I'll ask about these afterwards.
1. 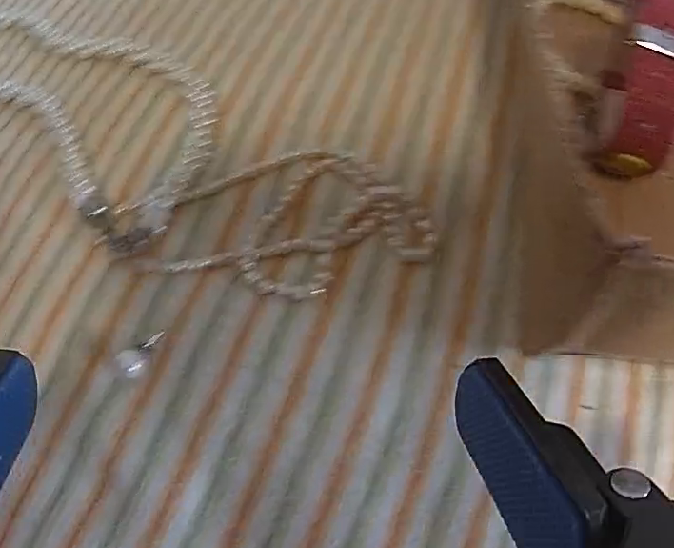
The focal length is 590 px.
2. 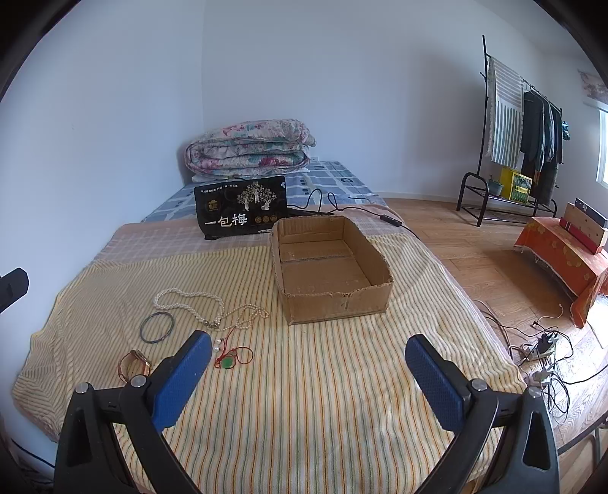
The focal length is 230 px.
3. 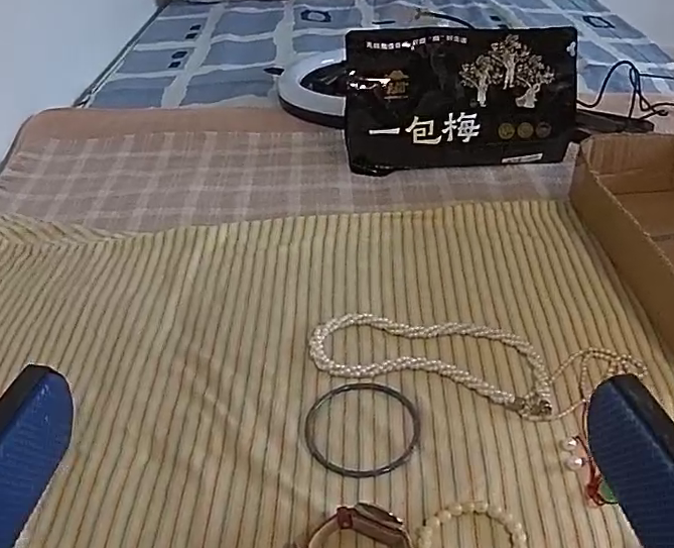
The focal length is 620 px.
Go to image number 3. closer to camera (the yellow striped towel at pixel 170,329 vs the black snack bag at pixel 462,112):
The yellow striped towel.
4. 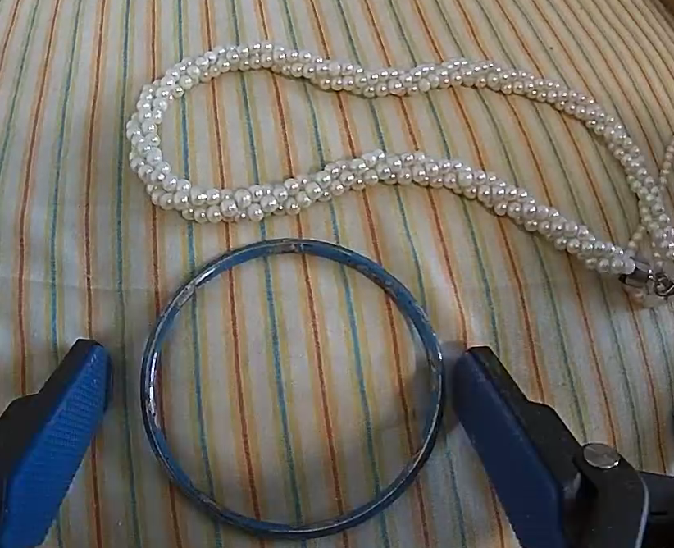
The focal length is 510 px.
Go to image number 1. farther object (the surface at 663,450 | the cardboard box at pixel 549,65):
The surface at 663,450.
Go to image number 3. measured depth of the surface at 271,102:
0.772 m.
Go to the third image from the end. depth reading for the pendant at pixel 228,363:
0.288 m.
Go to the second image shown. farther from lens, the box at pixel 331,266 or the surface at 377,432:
The box at pixel 331,266.
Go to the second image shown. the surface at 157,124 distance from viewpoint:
0.816 m.
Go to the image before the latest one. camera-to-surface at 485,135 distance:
0.600 m.
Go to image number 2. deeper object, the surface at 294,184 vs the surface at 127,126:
The surface at 294,184.
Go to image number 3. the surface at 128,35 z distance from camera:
1.073 m.
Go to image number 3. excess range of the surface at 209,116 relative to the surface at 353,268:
0.226 m.
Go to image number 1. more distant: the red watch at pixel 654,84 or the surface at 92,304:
The surface at 92,304.
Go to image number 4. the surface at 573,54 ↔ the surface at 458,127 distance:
0.069 m.
